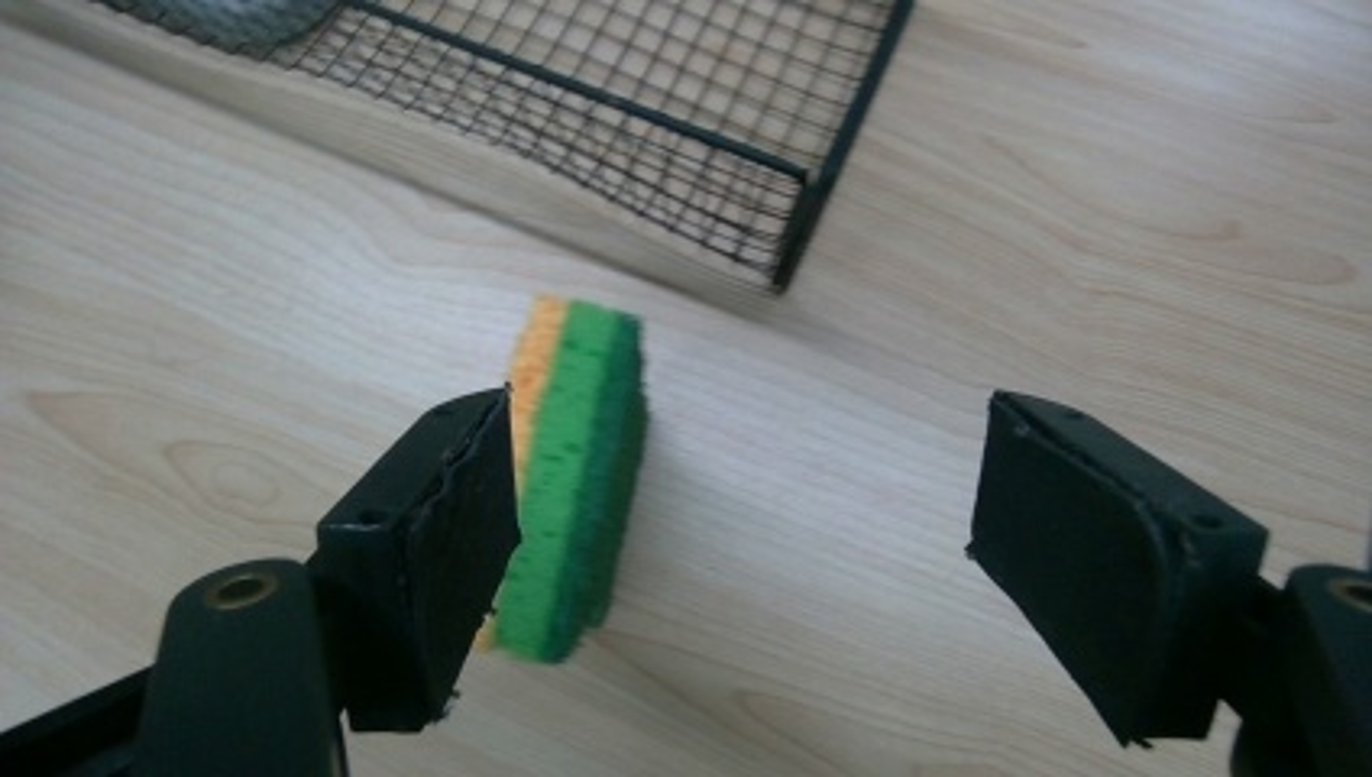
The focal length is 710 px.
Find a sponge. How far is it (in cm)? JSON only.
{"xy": [577, 471], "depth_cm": 14.2}
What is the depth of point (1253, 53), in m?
0.28
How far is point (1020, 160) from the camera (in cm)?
27.0
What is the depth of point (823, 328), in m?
0.25
